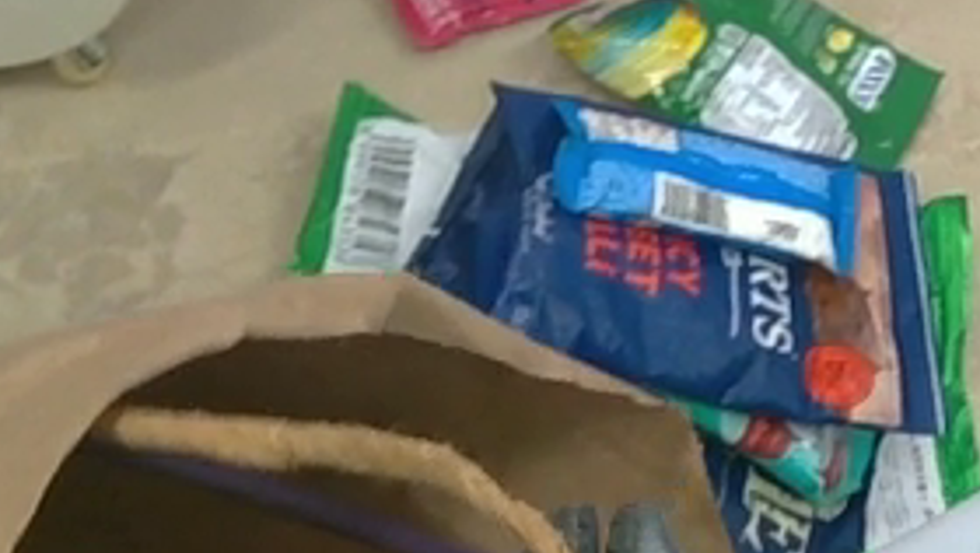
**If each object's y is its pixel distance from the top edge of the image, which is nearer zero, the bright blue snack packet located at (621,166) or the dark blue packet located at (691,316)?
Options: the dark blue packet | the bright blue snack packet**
the bright blue snack packet

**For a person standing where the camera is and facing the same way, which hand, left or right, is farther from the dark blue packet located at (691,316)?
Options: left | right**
left

